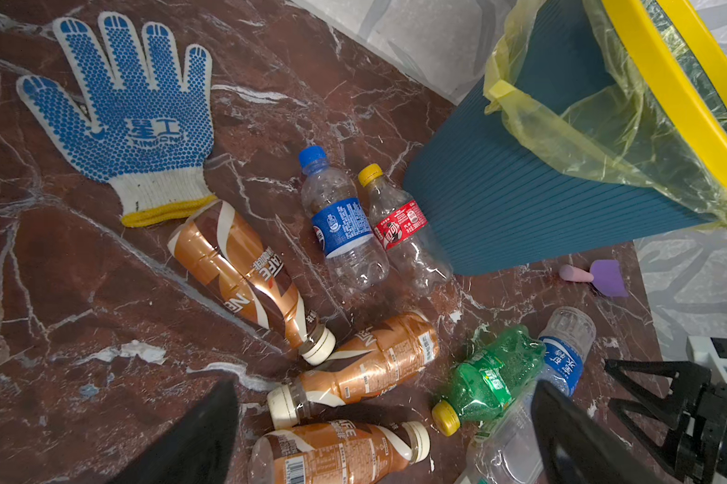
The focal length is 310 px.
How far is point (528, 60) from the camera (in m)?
0.255
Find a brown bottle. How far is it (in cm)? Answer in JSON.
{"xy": [216, 245], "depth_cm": 24.7}
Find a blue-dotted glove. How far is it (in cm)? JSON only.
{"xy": [139, 145], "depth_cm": 29.6}
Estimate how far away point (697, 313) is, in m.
0.677
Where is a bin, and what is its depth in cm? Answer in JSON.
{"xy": [511, 212], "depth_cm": 30.9}
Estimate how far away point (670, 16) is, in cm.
33.3
